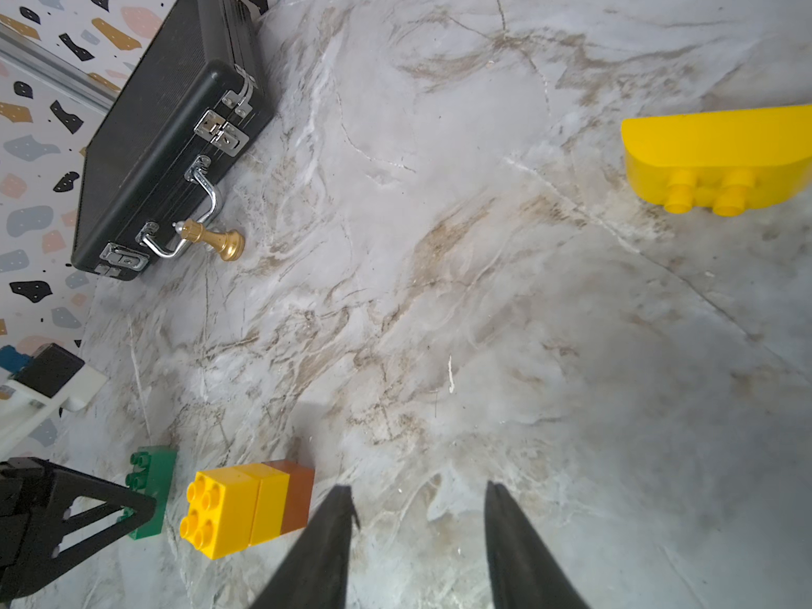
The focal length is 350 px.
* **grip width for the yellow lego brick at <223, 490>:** 33 millimetres
